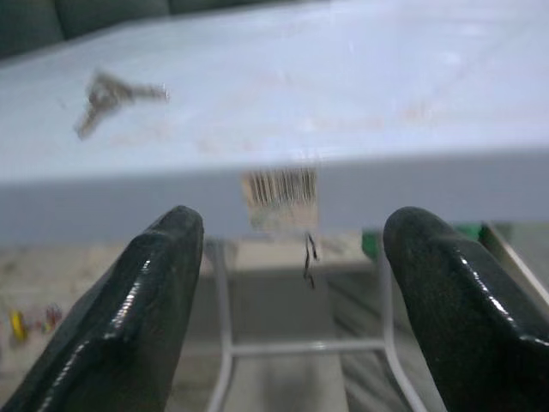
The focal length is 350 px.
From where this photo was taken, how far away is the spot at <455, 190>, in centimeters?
15.8 cm

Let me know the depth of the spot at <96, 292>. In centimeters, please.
6.1 cm

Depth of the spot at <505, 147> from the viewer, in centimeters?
14.5 cm

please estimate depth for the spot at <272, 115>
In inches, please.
8.1 in

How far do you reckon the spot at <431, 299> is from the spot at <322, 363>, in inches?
36.3 in

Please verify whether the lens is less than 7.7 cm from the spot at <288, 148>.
no

